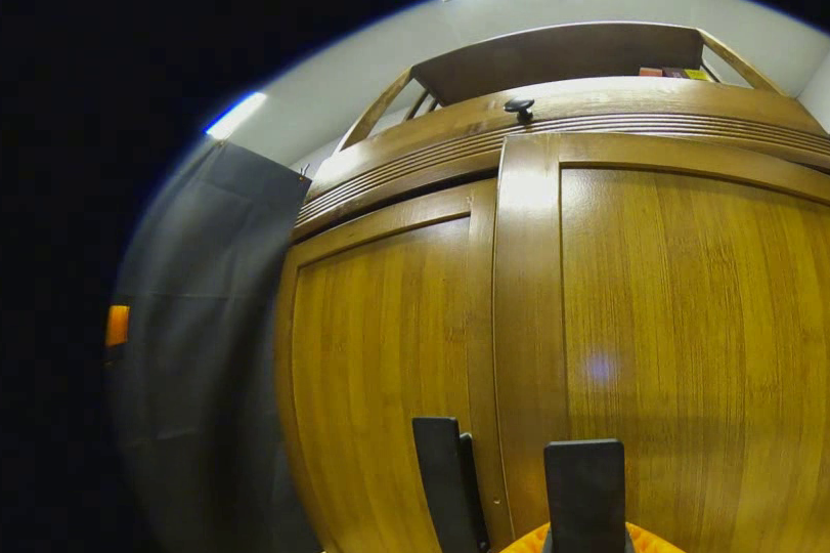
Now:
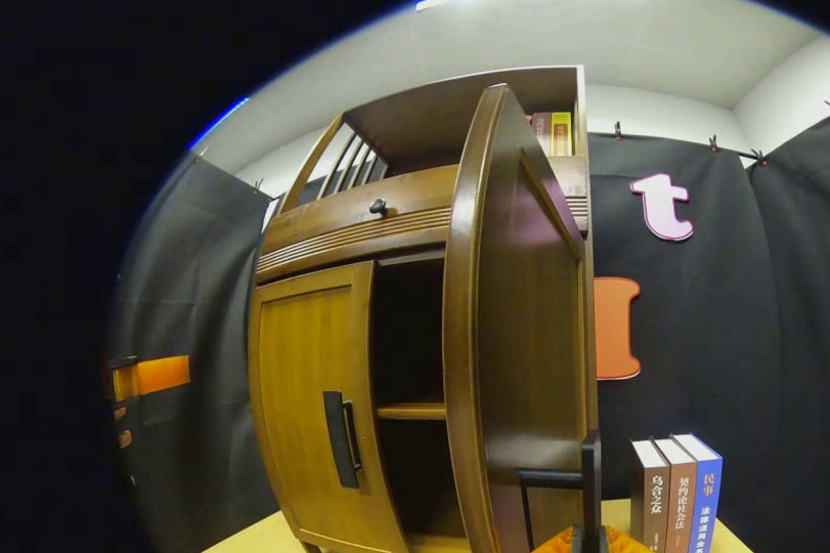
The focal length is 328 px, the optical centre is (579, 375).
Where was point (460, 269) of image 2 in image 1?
moved
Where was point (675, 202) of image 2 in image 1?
hidden
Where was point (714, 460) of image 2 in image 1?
out of view
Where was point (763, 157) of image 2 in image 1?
out of view
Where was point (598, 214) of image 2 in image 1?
hidden
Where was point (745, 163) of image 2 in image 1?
out of view
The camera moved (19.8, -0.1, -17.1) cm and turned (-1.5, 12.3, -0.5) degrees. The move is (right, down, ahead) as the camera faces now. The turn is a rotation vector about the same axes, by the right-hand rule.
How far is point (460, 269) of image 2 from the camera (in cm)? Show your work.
Same point in image 1: it moved, so can't triangulate
Depth by eye ≈ 13.3 cm
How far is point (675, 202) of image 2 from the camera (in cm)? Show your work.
Same point in image 1: hidden, so can't triangulate
Depth by eye ≈ 94.0 cm
